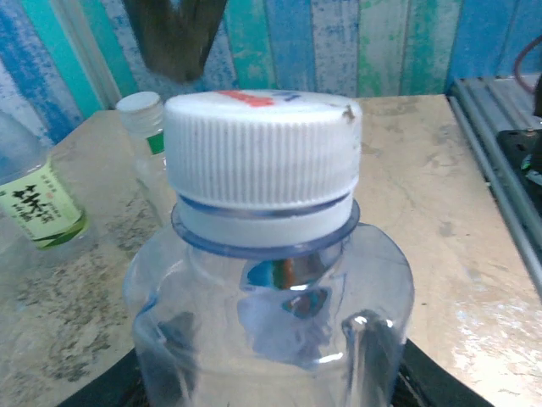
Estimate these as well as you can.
Shove the bottle @ (140, 109) toward the green label @ (35, 199): does it go right or left in this picture?
A) right
B) left
B
Using top-left origin pixel coordinates, which of the bottle @ (140, 109) or the green label @ (35, 199) has the minimum vertical coordinate?
A) the green label
B) the bottle
B
If the bottle @ (140, 109) is towed to the right on screen, is it being pulled toward the green label @ (35, 199)?
A) no
B) yes
A
